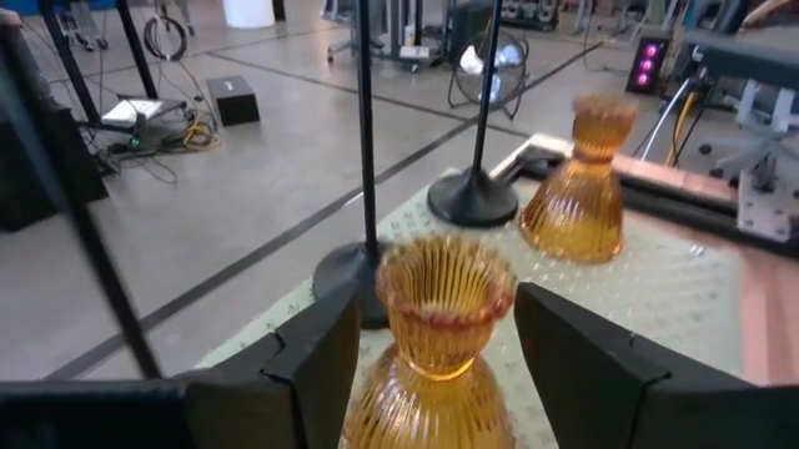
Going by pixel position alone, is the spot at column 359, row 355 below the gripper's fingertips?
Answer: yes
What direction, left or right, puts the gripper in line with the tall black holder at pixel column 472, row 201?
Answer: right
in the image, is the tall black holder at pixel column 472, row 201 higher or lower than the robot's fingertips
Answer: higher
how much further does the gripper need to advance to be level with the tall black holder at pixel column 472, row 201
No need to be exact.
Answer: 0.18 m
